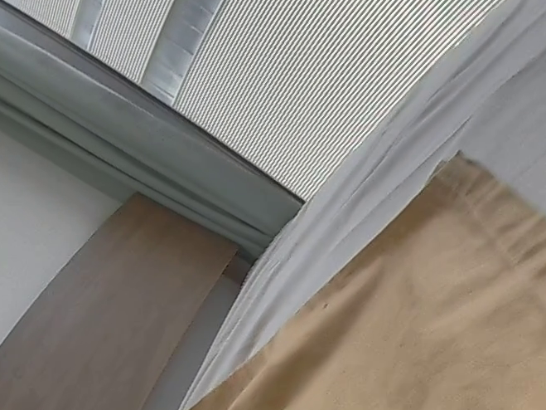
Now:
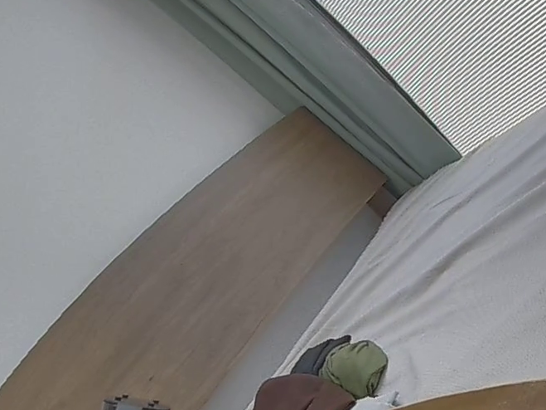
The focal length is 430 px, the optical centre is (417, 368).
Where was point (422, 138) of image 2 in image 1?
[265, 199]
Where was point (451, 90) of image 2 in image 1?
[280, 142]
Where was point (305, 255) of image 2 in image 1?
[160, 349]
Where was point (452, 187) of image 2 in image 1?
[287, 243]
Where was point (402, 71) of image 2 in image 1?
[228, 134]
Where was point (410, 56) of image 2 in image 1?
[231, 116]
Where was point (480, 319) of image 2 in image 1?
out of view
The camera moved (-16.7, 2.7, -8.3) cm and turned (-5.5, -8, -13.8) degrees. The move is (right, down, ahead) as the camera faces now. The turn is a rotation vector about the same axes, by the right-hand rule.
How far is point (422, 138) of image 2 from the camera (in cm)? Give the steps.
Match in image 1: (265, 199)
Lens distortion: too large to triangulate
Depth ≈ 125.4 cm
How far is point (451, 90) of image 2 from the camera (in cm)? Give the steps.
Match in image 1: (280, 142)
Lens distortion: too large to triangulate
Depth ≈ 118.3 cm
